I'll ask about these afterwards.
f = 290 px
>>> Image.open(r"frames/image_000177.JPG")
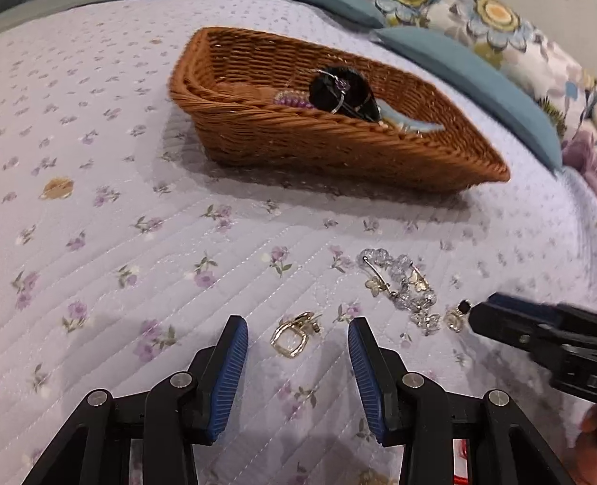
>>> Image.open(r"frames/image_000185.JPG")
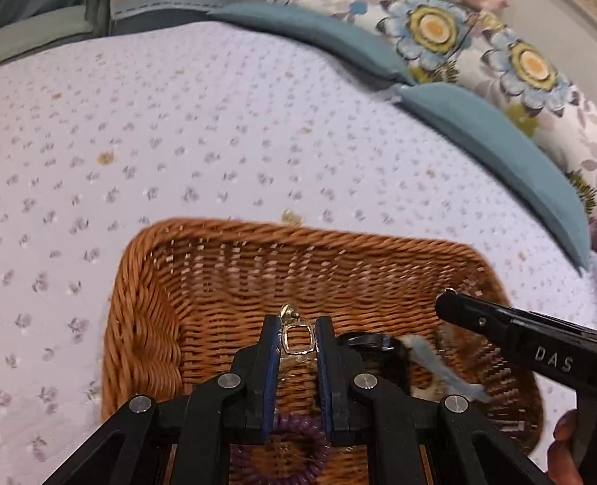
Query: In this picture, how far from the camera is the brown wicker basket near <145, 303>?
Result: 0.134 meters.
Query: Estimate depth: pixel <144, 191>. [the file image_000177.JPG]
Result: 0.150 meters.
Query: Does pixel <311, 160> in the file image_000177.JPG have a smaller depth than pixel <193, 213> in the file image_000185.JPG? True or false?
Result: True.
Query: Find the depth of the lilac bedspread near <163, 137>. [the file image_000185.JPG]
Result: 0.298 meters.
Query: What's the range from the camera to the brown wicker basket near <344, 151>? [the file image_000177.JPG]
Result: 0.183 meters.
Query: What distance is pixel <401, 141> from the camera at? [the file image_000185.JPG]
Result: 0.499 meters.
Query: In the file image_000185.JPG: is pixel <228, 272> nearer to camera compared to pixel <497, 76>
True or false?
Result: True.
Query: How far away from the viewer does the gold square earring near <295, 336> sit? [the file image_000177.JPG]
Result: 0.128 meters.
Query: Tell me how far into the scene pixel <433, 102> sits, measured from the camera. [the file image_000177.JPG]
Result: 0.302 meters.
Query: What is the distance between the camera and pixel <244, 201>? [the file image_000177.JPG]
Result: 0.170 meters.
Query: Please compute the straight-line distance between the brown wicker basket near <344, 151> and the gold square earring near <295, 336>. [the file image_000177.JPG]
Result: 0.120 meters.
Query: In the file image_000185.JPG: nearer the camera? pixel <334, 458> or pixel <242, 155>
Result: Pixel <334, 458>.
